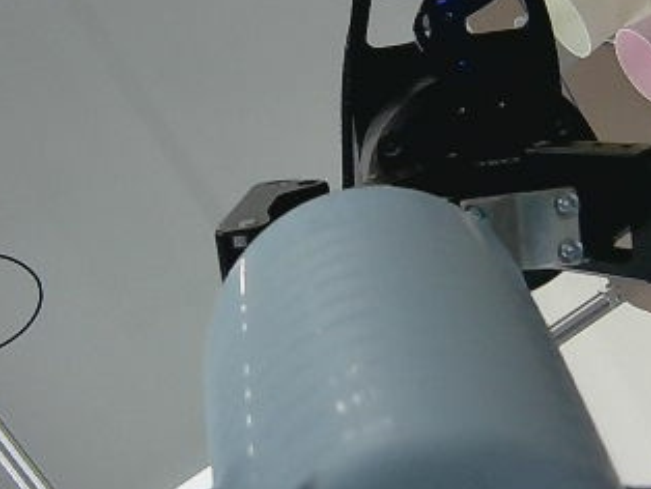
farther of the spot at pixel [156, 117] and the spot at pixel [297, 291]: The spot at pixel [156, 117]
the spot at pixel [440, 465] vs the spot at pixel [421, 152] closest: The spot at pixel [440, 465]
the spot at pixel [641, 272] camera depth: 24.8 centimetres
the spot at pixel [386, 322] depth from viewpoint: 14.6 centimetres
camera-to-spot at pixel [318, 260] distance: 16.6 centimetres
